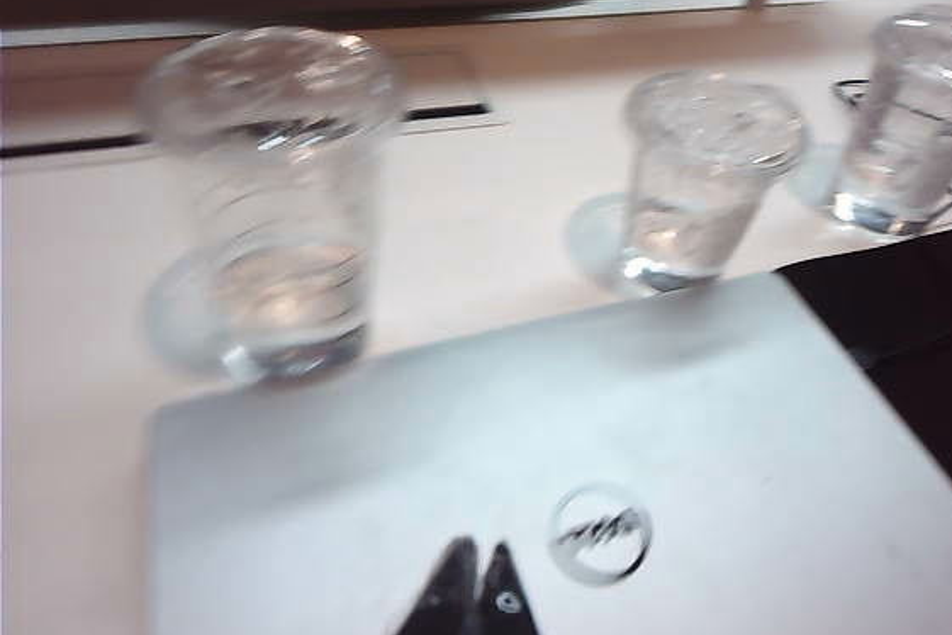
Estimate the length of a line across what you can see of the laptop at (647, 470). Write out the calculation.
True size: about 34.0 cm
Edge pixels: (150, 470), (940, 470)
Size in pixels = 940 - 150 = 790 px
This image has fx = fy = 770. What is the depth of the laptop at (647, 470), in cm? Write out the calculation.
Distance from the camera = focal length * true size / size in pixels = 770 * 34.0 / 790 = 33.1 cm
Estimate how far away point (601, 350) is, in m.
0.384
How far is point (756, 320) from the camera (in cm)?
41.3
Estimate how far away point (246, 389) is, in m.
0.341
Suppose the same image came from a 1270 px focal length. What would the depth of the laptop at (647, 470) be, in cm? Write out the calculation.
Distance from the camera = focal length * true size / size in pixels = 1270 * 34.0 / 790 = 54.7 cm
